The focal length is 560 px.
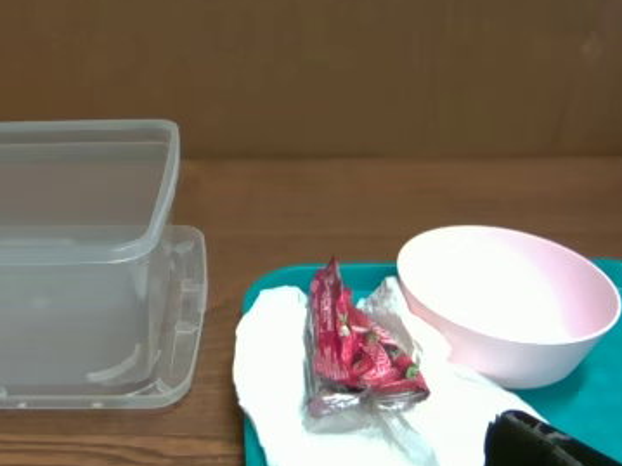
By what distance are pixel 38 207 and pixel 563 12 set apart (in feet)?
1.686

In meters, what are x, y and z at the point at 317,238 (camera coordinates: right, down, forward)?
(0.004, 0.005, 0.479)

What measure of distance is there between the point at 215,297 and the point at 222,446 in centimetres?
12.9

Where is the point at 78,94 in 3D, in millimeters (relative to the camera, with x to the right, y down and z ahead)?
(-247, -148, 568)

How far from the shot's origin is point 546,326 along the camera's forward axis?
0.370m

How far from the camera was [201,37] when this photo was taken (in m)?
0.548

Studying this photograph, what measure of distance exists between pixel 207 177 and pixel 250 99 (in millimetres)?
94

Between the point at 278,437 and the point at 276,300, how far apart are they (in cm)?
10.2

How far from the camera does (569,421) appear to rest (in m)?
0.320

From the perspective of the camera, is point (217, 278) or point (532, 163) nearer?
point (217, 278)

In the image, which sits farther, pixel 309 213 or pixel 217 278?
pixel 309 213

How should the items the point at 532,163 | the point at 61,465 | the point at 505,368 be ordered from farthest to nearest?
the point at 532,163 → the point at 505,368 → the point at 61,465

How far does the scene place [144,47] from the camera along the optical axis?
0.548m

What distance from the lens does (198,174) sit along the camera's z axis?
579 millimetres

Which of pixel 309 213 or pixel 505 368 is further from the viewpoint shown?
pixel 309 213

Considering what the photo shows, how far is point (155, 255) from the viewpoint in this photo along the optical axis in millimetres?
276

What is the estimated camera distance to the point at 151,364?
317 mm

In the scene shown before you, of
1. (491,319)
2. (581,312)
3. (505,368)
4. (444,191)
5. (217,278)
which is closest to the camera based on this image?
(505,368)

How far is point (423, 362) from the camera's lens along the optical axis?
30.4 centimetres

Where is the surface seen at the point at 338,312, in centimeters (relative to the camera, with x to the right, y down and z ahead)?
(1.5, 4.9, 35.1)

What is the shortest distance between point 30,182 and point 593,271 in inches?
15.37

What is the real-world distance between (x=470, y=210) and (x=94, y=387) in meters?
0.367

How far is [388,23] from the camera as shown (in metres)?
0.560
